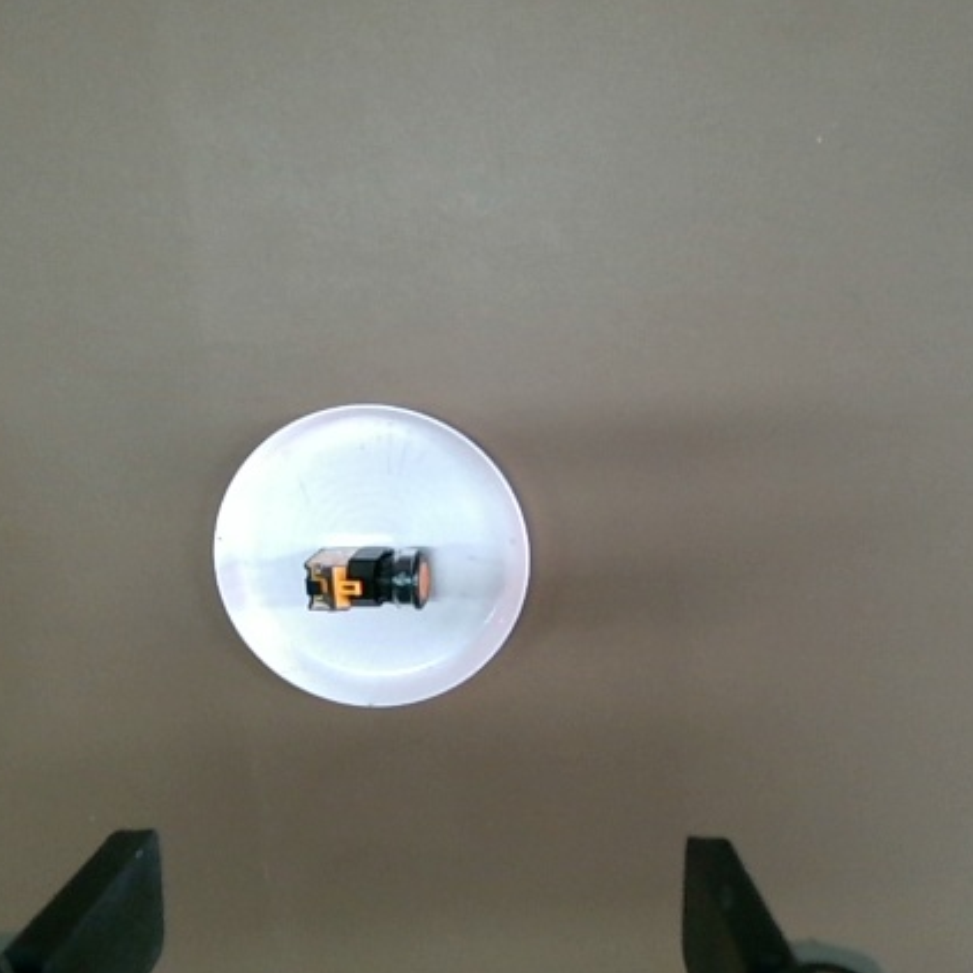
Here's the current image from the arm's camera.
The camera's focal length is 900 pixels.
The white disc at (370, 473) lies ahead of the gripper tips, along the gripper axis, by 373mm.
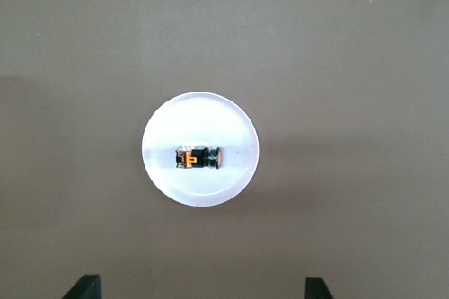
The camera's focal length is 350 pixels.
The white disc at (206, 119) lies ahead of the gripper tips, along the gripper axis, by 403mm.
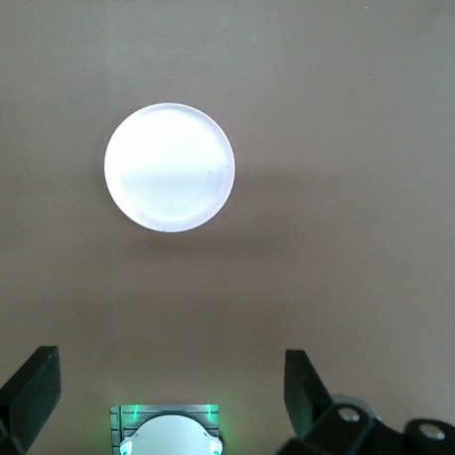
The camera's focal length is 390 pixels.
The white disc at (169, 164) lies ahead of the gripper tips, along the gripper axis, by 410mm.
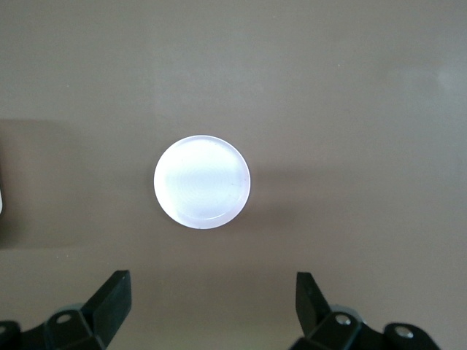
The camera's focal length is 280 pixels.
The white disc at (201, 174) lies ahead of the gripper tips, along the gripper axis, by 398mm.
